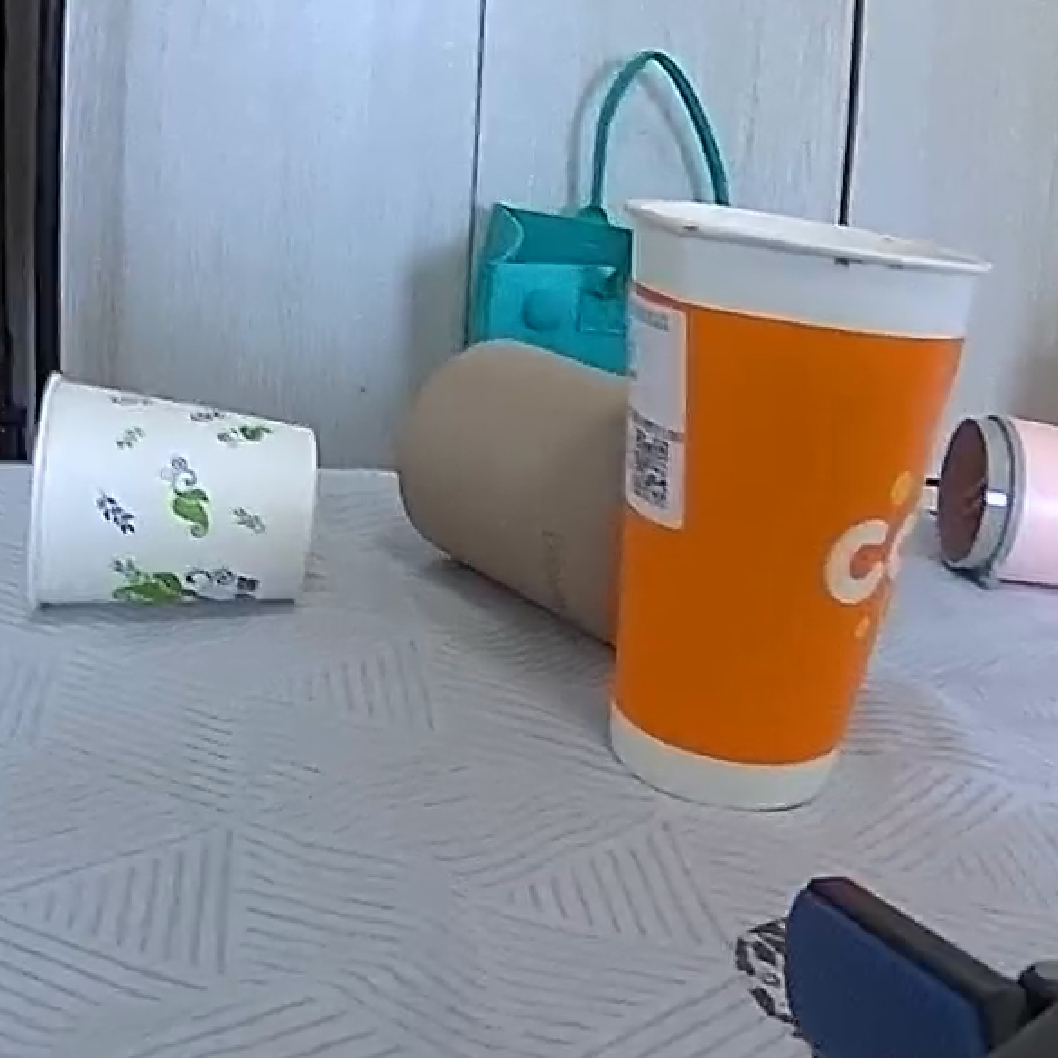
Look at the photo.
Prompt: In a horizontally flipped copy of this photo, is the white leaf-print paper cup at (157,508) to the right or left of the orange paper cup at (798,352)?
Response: right

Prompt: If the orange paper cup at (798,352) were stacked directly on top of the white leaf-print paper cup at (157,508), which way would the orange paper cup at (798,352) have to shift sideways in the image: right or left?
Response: left

